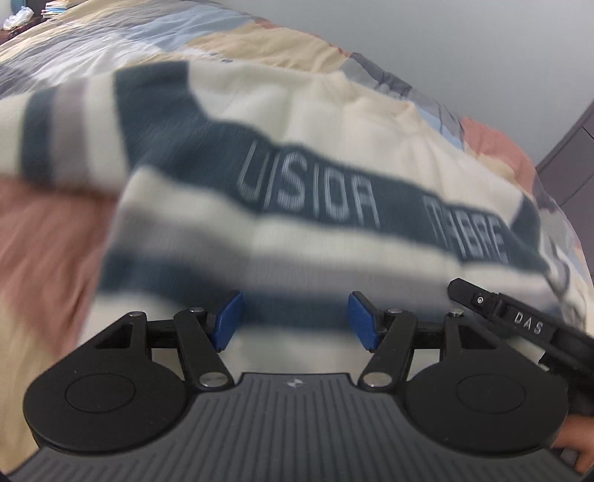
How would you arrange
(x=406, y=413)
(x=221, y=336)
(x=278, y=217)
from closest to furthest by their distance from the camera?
(x=406, y=413), (x=221, y=336), (x=278, y=217)

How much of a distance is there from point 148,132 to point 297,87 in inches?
8.31

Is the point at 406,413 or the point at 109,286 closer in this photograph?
the point at 406,413

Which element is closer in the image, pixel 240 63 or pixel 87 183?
pixel 87 183

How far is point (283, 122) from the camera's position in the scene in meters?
0.277

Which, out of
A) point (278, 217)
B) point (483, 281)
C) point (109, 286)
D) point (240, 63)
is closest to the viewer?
point (109, 286)

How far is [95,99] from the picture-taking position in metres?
0.183

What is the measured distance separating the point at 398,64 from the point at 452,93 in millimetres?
280

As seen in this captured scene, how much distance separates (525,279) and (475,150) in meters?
0.316

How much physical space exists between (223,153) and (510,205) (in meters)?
0.387

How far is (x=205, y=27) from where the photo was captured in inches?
16.06

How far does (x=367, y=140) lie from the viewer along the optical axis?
302 mm

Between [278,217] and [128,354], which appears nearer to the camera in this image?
[128,354]

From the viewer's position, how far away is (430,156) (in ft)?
1.066

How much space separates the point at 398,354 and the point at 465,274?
0.208 metres

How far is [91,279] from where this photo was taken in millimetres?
152

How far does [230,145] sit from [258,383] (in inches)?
7.96

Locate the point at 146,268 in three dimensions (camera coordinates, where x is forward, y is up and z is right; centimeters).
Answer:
(14.2, -2.1, -8.8)

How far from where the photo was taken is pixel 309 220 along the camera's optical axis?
21.3cm

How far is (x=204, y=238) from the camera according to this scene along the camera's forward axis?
6.72 inches

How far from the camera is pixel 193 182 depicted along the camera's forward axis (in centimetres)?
18.8

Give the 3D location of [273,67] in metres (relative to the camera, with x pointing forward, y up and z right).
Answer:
(0.330, 0.223, -0.035)

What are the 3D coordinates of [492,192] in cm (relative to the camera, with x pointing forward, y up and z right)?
(32.6, 5.6, 27.5)
